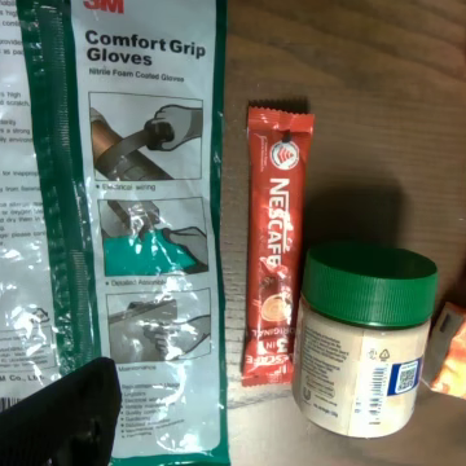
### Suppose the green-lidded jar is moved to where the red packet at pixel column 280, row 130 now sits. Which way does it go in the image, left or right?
Left.

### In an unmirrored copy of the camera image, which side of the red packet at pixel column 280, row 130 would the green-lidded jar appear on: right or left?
Right.

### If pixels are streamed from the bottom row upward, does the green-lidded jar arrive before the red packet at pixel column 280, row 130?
Yes.

